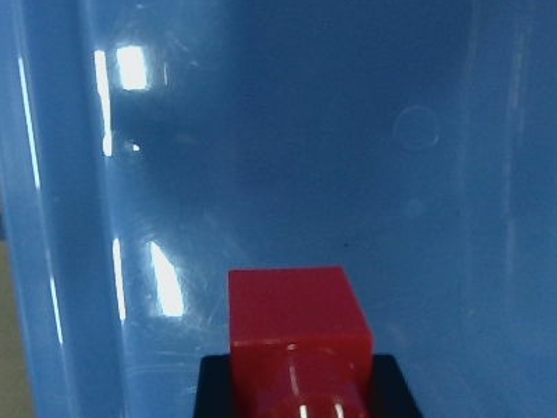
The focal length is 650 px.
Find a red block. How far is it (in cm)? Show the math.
Position in the image: (301, 333)
Endpoints: (235, 384), (370, 379)
Span in pixels = √((370 - 235)² + (384 - 379)²) = 135 px
Real span ≈ 2.9 cm
Depth = focal length × real span / span in pixels = 650 × 2.9 / 135 = 14.0 cm
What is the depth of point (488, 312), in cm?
24.3
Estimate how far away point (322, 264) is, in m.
0.231
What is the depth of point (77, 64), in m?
0.200
